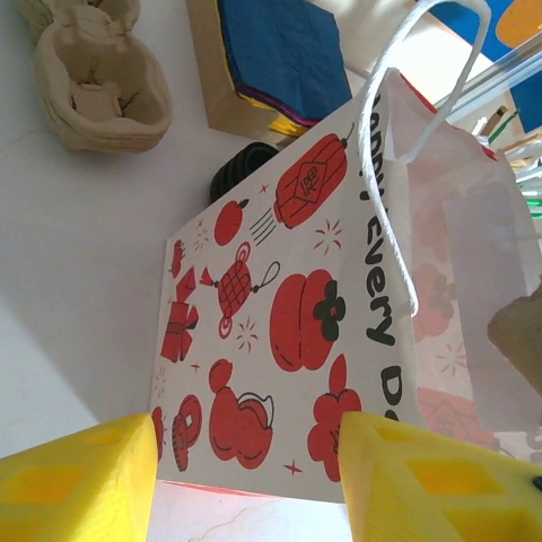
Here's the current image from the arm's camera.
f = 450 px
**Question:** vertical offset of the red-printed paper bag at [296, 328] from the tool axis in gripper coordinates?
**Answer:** You'd move 0.058 metres down.

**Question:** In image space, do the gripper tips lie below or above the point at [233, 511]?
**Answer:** In the photo, the gripper tips are above the point at [233, 511].

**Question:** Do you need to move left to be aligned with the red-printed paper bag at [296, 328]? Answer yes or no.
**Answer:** no

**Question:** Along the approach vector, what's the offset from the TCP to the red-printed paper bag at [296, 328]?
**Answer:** Around 0.130 metres to go.

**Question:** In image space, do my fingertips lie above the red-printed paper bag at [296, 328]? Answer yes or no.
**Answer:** No.

